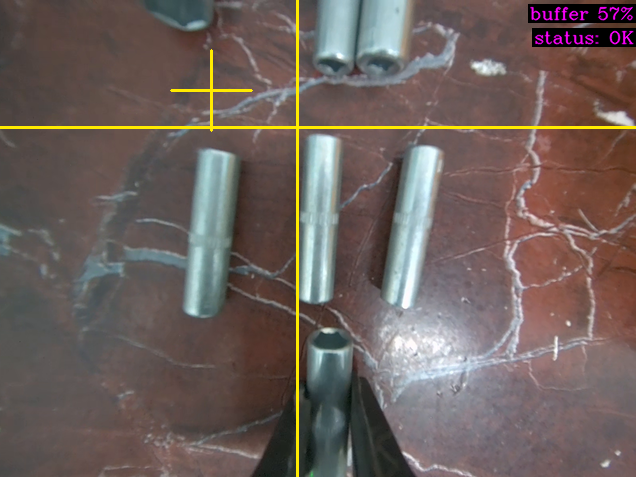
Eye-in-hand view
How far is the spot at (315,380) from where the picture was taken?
About 8.4 cm.
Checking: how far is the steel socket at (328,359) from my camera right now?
It's roughly 8.2 cm from the lens.
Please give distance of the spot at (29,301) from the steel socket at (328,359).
About 9.7 cm.
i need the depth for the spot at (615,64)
That's 8.3 cm.
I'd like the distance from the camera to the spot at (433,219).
Roughly 9.0 cm from the viewpoint.
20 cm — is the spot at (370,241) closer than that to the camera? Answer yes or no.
Yes
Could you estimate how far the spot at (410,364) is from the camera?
About 9.8 cm.
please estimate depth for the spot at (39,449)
Roughly 9.8 cm from the viewpoint.
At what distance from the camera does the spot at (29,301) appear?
Roughly 9.0 cm from the viewpoint.
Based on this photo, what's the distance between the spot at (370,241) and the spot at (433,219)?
Around 2.3 cm, point to point.
